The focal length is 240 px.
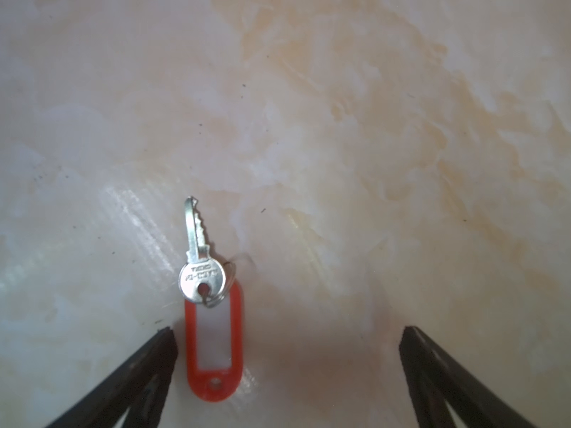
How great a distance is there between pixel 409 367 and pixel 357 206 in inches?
2.39

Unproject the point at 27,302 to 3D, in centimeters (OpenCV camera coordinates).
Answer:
(-10.0, 3.2, 9.6)

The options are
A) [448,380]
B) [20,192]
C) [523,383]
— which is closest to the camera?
[448,380]

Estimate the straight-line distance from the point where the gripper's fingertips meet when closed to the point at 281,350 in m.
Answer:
0.012

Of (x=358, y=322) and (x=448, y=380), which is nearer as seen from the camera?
(x=448, y=380)

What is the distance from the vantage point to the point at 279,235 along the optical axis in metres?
0.102

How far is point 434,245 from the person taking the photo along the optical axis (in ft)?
0.353

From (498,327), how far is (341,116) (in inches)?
4.60

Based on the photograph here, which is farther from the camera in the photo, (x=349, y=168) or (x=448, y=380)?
(x=349, y=168)

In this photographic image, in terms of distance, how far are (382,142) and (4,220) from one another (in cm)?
15.4

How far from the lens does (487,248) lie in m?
0.110

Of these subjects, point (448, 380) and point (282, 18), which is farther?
point (282, 18)

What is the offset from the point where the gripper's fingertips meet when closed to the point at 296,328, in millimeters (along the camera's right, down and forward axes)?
(5, -1, 8)

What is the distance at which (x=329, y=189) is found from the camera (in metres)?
0.102

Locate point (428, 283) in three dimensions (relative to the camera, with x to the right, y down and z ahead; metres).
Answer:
(0.065, 0.029, 0.108)

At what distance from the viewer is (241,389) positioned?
0.104 meters

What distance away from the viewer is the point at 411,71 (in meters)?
0.102

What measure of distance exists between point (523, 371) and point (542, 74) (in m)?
0.131

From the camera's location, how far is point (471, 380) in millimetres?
69

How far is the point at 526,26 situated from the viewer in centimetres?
10.5

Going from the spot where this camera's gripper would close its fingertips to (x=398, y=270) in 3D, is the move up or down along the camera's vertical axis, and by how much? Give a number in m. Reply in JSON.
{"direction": "up", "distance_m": 0.023}

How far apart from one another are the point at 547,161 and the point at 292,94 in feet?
0.403

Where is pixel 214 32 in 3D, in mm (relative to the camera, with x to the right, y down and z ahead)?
(-29, -69, 95)

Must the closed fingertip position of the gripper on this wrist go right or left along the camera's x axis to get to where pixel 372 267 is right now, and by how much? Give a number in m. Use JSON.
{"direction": "right", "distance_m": 0.038}

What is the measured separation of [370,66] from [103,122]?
112 millimetres

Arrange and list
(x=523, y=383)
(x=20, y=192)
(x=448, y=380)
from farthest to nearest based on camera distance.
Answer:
(x=523, y=383) → (x=20, y=192) → (x=448, y=380)

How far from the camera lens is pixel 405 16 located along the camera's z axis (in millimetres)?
100
